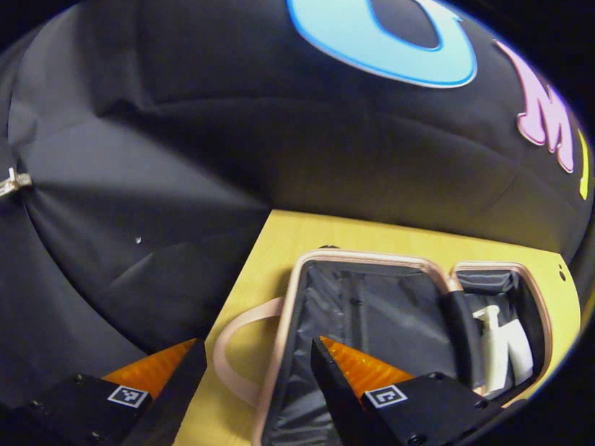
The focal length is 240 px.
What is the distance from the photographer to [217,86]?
0.264 m

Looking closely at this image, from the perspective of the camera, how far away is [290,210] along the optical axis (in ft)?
1.663

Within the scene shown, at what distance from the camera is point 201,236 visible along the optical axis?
0.466 meters

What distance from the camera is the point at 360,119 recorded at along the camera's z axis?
299mm

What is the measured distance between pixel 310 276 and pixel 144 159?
35.0cm

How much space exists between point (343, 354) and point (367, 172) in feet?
1.090

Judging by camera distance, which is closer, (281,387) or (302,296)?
(281,387)

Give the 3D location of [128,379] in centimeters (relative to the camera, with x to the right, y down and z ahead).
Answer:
(-7.4, 8.3, 6.1)

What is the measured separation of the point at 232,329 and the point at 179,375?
0.186 m

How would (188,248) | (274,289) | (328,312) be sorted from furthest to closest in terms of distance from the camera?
(188,248) → (274,289) → (328,312)

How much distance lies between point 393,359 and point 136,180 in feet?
1.626

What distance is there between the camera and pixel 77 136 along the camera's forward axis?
0.738 feet

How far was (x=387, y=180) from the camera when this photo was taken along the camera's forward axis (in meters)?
0.382

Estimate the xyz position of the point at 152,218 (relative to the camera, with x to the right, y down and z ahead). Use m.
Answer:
(-0.277, -0.014, 0.384)

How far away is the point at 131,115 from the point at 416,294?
21.46 inches

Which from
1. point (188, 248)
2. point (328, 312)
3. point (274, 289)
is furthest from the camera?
point (188, 248)

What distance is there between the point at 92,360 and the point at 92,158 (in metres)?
0.446

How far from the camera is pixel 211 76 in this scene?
0.250m

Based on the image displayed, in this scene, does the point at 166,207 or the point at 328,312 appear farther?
the point at 166,207

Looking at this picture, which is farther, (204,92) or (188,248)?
(188,248)

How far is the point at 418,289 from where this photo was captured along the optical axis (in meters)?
0.294

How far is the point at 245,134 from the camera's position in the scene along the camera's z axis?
1.097 feet

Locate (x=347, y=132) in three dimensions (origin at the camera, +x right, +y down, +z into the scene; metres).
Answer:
(0.080, -0.153, 0.319)
